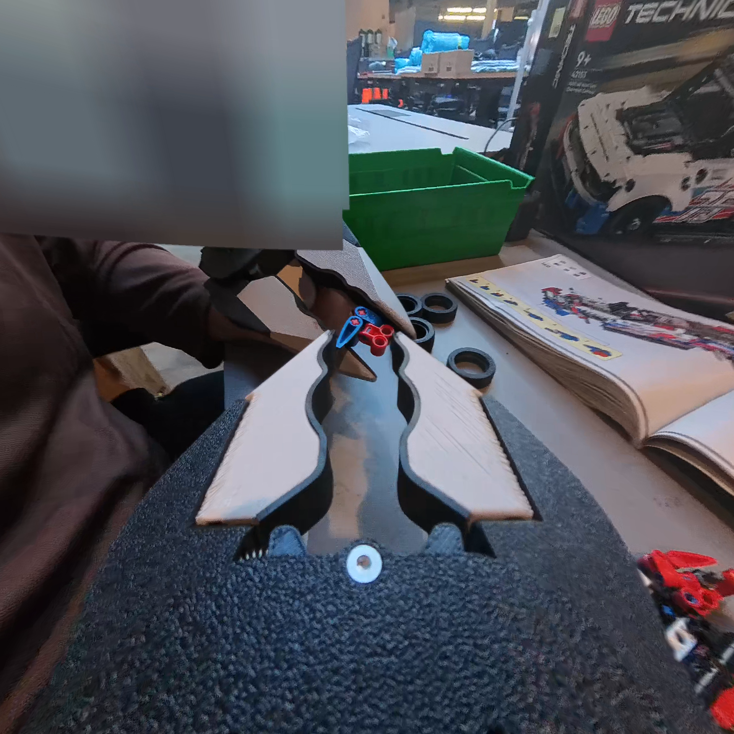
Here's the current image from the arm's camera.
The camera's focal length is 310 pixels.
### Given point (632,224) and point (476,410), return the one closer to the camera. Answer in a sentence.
In the depth comparison of point (632,224) and point (476,410), the closer one is point (476,410).

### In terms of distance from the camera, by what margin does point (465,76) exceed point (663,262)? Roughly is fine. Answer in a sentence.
Behind point (663,262), at a greater camera distance, sits point (465,76), by 201 cm.

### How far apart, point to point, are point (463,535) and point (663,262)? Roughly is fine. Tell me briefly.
The distance separating point (463,535) and point (663,262) is roughly 47 cm.

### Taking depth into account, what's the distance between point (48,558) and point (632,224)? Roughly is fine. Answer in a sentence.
Taking depth into account, point (48,558) and point (632,224) are 61 cm apart.

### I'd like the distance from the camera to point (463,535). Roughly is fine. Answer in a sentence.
The distance between the camera and point (463,535) comes out to 6 cm.

